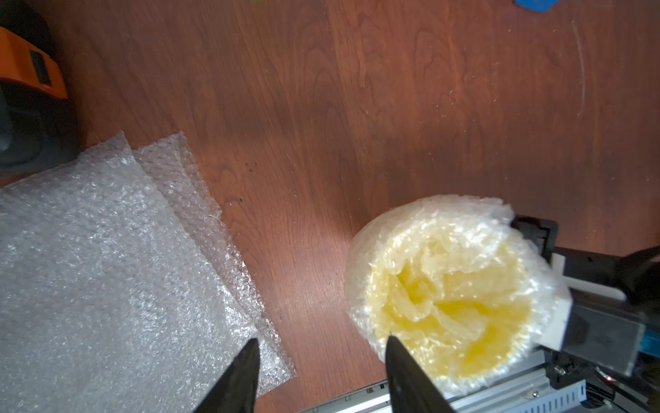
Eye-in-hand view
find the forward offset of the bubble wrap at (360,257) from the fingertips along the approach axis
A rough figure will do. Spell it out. two inches
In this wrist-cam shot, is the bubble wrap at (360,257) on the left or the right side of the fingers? right
